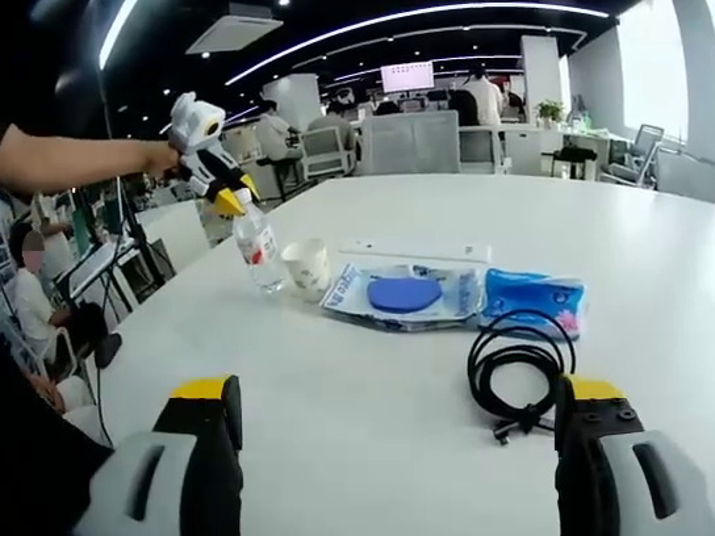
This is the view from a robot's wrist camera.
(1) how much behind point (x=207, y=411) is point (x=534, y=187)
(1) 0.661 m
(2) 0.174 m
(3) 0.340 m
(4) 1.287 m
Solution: (1) 0.661 m
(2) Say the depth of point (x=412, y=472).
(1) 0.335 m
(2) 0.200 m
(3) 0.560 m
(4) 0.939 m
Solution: (2) 0.200 m
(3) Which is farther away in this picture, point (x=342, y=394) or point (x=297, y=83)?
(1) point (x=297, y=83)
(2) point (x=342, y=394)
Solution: (1) point (x=297, y=83)
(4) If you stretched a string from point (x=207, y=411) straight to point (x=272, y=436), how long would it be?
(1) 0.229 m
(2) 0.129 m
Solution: (1) 0.229 m
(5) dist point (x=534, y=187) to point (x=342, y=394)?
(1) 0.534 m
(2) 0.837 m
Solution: (2) 0.837 m
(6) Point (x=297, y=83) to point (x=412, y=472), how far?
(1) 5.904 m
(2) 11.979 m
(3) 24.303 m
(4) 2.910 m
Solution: (1) 5.904 m
